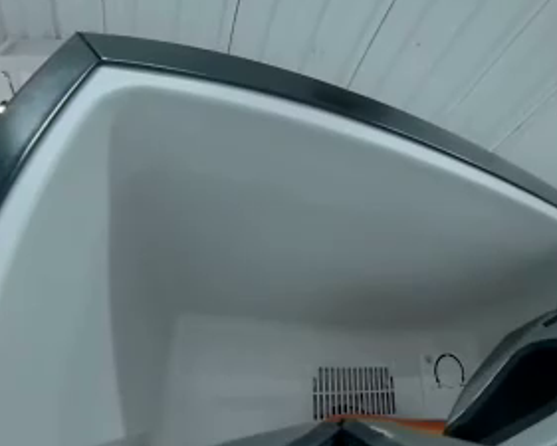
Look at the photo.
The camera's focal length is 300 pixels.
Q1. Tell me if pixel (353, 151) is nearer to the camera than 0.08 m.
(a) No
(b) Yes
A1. a

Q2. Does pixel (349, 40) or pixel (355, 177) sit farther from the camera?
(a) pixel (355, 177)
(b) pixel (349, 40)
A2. b

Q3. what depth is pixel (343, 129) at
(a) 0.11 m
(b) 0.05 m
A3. a

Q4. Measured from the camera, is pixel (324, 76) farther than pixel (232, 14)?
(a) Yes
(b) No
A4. a

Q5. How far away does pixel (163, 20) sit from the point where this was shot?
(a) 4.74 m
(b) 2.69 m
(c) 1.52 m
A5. c

